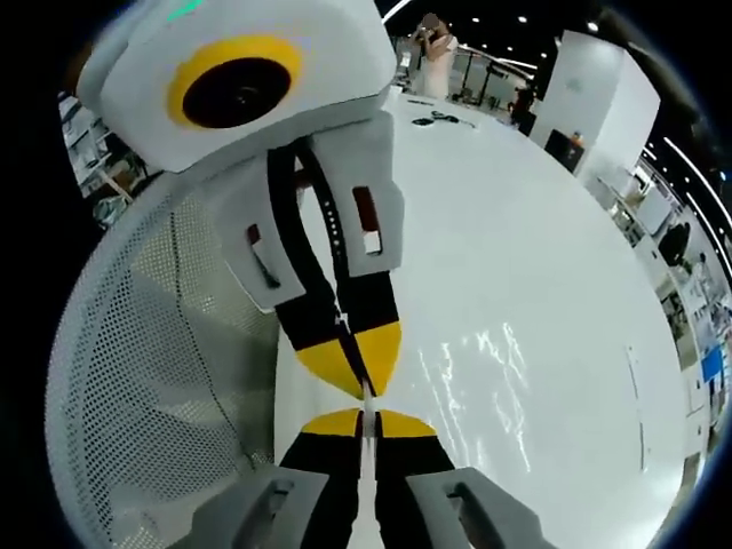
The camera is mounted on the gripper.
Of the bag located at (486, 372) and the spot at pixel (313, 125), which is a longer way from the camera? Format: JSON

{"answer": "bag located at (486, 372)"}

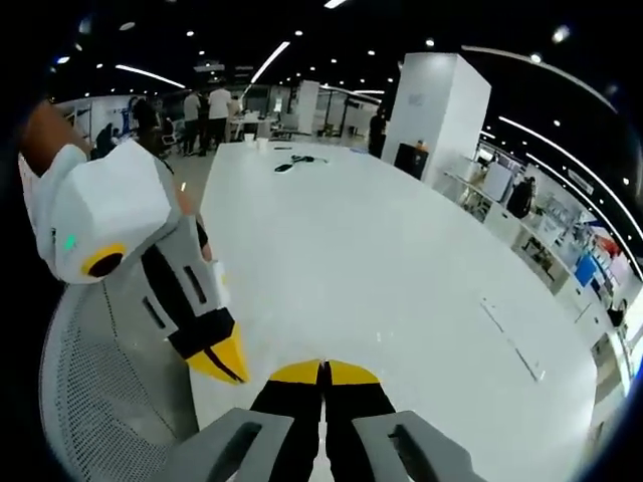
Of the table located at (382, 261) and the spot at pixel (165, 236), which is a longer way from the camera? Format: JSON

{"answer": "table located at (382, 261)"}

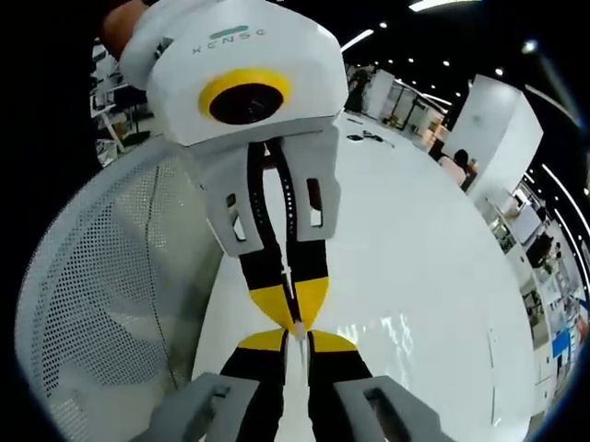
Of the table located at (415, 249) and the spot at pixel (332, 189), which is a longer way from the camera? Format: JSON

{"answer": "table located at (415, 249)"}

